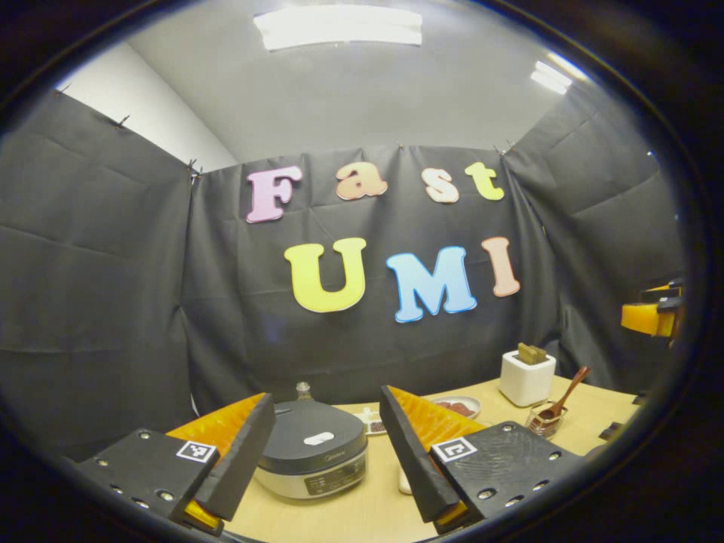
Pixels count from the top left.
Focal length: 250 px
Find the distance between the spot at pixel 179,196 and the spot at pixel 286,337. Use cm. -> 112.0 cm
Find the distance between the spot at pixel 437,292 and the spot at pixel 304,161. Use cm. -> 108.0 cm
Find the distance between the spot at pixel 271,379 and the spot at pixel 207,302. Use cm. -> 52.5 cm
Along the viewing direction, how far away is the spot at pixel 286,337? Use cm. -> 96.4 cm
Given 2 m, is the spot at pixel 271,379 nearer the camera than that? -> Yes
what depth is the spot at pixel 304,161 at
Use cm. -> 124.3 cm
